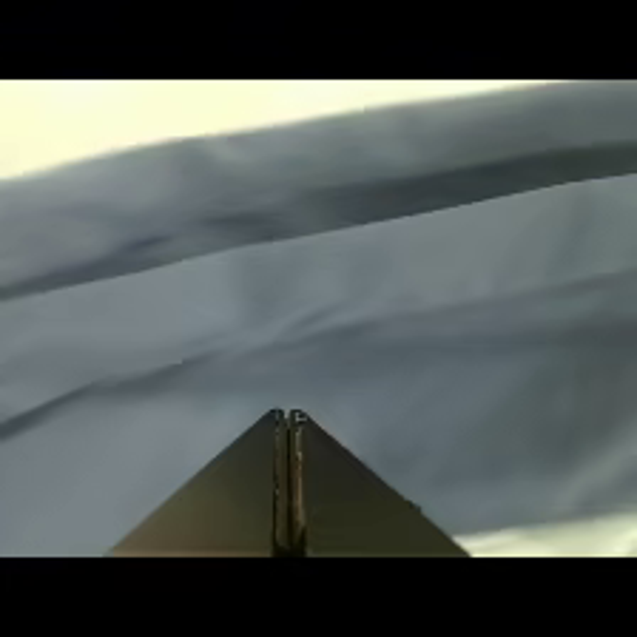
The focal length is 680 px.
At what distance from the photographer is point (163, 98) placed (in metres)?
0.248

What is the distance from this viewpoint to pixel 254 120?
0.264 meters

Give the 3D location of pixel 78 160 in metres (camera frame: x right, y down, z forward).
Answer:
(-0.075, -0.058, 0.235)

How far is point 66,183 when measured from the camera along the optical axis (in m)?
0.234

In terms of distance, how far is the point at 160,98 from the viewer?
248 mm

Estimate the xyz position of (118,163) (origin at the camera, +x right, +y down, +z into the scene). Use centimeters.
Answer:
(-6.3, -5.9, 24.2)

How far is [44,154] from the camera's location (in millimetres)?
229

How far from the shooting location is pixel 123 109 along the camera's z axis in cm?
24.1

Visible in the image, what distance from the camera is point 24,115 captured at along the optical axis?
225mm

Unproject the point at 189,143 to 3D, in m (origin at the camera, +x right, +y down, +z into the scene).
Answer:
(-0.040, -0.069, 0.254)

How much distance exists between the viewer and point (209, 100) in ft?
0.842

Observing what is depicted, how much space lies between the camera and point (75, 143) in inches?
9.20
